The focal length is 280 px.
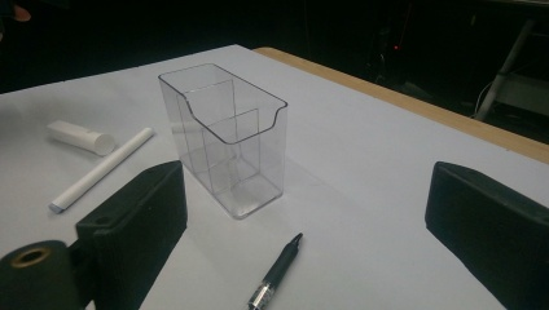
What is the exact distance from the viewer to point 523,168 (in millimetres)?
333

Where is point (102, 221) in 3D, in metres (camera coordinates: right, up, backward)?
(-0.037, -0.014, -0.061)

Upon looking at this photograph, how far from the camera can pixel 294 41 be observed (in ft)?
5.008

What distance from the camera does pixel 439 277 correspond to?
22.0cm

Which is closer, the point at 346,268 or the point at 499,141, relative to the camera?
the point at 346,268

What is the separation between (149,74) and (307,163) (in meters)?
0.386

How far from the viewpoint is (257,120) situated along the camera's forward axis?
0.261 meters

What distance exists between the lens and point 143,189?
0.239ft

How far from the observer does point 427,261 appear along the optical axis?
9.08 inches

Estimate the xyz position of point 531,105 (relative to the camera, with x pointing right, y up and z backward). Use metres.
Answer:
(1.246, 0.241, -1.355)

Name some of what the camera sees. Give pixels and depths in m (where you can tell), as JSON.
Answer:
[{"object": "pen", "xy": [275, 274], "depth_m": 0.209}, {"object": "box", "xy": [223, 138]}]

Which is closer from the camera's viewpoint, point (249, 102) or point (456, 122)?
point (249, 102)

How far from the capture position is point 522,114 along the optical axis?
151.9 cm

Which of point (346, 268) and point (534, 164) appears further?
point (534, 164)

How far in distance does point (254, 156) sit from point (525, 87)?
1.675 metres

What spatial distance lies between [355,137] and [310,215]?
15.6cm

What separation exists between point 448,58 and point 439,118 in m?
1.486

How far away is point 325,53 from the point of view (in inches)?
64.91
